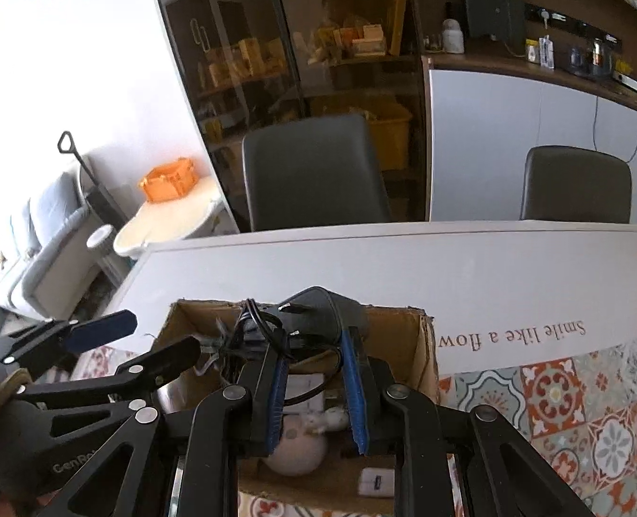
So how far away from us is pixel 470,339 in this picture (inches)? 13.2 inches.
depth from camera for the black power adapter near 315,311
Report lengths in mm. 128 millimeters.
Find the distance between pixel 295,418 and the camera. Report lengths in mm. 273 millimeters.
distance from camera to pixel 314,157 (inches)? 30.7 inches.
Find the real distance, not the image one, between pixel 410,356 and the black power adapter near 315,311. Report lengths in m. 0.167 meters.
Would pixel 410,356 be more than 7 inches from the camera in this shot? Yes.
